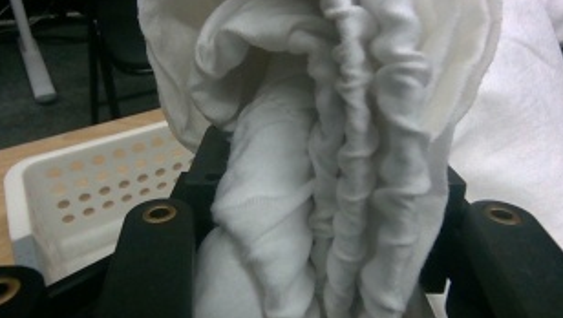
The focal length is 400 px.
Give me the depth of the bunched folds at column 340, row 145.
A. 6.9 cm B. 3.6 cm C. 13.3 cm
A
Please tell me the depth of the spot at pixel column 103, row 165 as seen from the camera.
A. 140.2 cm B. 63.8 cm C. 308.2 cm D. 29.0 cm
D
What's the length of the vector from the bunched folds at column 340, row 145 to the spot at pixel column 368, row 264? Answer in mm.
21 mm.
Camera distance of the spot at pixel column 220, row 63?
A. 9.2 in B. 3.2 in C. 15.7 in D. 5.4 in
B
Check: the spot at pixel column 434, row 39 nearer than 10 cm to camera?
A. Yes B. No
A
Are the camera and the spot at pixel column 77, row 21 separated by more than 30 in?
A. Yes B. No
A
